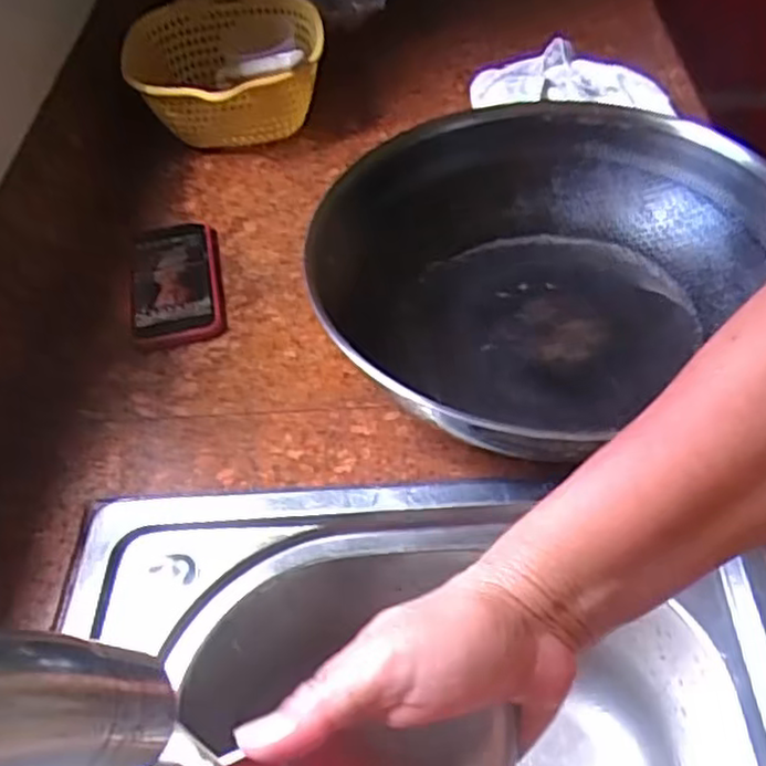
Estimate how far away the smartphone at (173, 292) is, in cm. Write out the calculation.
Edges: (178, 225), (178, 344)
Actual size across the view ~ 9.4 cm
Size in the image = 344 - 225 = 119 px
Focal length ~ 770 px
Depth = focal length * actual size / size in the image = 770 * 9.4 / 119 = 60.8 cm
